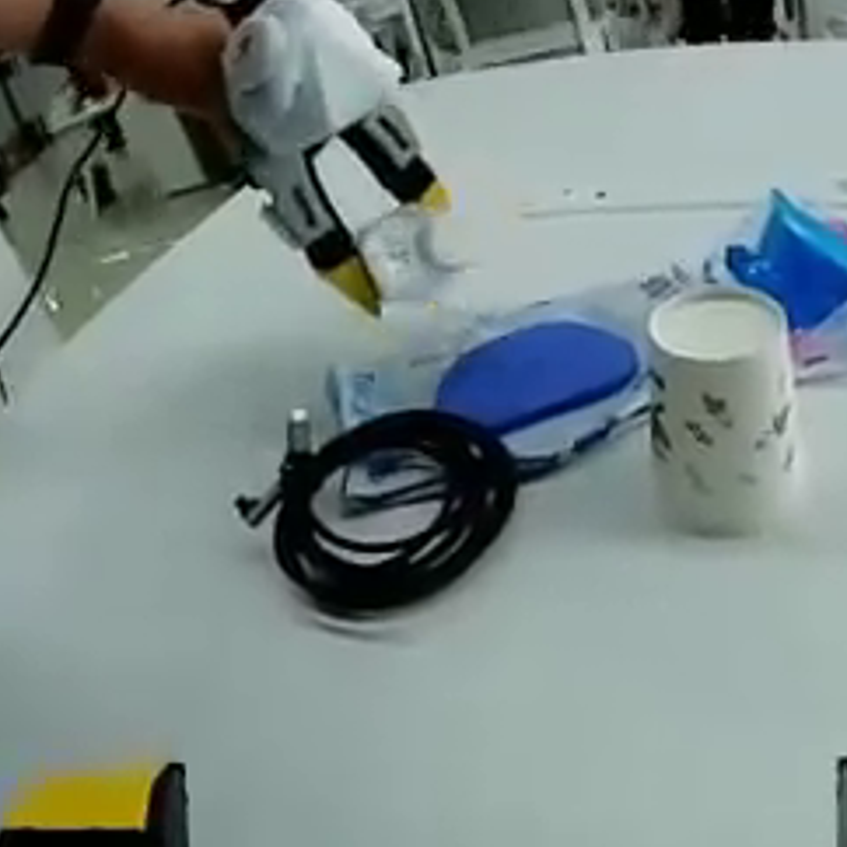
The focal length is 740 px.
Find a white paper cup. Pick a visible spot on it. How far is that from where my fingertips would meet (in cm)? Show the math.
Where the fingertips would meet: pixel (568, 758), depth ~ 12.8 cm
White paper cup: pixel (722, 379), depth ~ 25.3 cm
Ahead = object depth - fingertip depth = 25.3 - 12.8 = 12.5 cm
Right of the fingertips ~ 6.5 cm
Down from the fingertips ~ -8.3 cm
Total distance = sqrt(ahead**2 + right**2 + down**2) = sqrt(12.5**2 + 6.5**2 + (-8.3)**2) = 16.4 cm
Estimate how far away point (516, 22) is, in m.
2.071
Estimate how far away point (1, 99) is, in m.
4.098
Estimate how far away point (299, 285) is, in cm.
57.5
